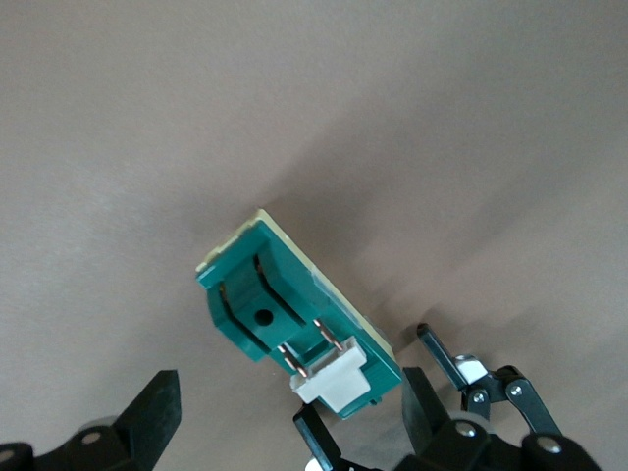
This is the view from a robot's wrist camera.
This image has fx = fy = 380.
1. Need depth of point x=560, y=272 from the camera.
9 in or so.
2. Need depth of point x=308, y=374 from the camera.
7 in or so.
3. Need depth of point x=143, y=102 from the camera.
7 in or so.
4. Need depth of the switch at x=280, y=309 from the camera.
7 in or so.
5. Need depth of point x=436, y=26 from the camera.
7 in or so.
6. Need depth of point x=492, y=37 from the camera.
7 in or so.
